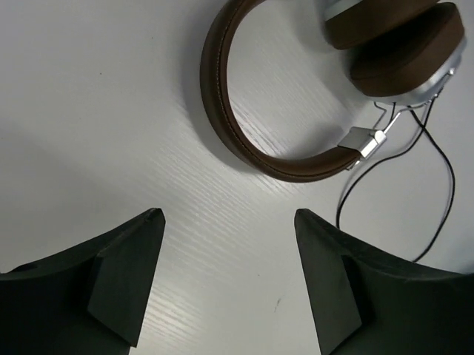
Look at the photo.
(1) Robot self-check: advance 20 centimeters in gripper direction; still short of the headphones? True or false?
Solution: False
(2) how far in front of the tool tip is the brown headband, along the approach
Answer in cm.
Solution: ~6.4 centimeters
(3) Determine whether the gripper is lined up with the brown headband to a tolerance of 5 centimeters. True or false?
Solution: False
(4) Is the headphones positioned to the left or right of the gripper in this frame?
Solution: Right
